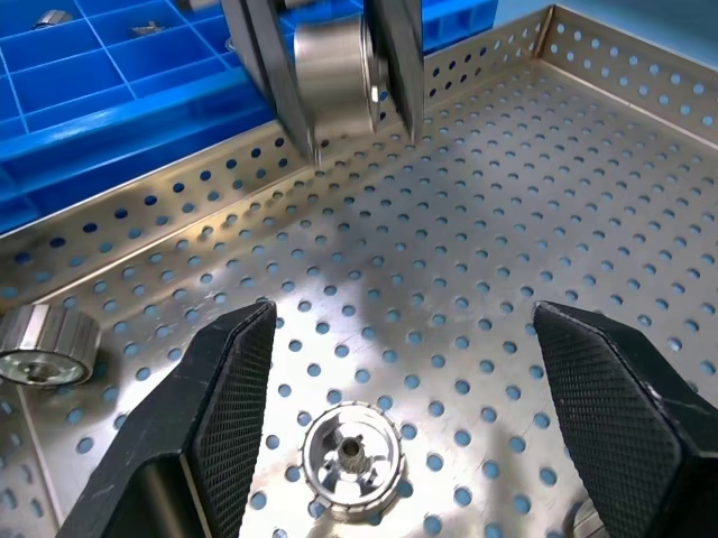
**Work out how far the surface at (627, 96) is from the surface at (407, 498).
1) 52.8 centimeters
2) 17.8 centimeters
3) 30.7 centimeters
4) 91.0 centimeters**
3

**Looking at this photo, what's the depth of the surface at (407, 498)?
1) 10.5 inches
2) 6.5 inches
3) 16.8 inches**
2

